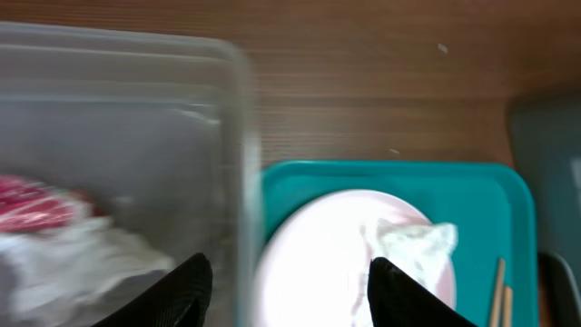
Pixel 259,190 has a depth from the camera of 0.259 m.
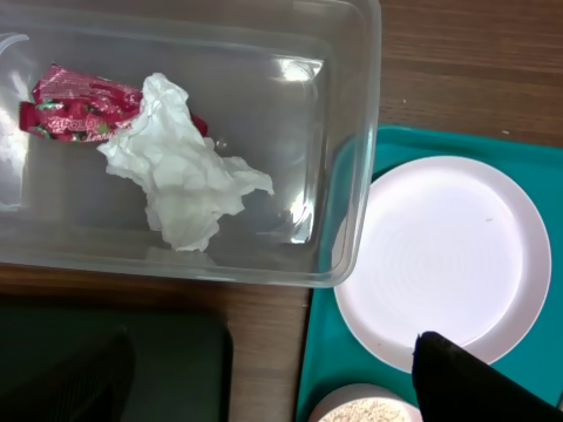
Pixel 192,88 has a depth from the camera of 0.319 m.
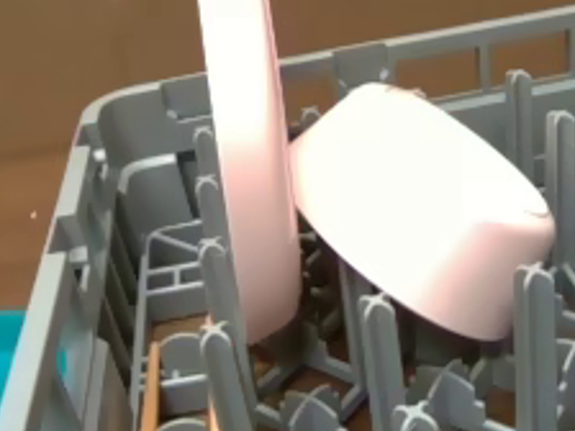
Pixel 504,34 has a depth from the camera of 0.450 m.
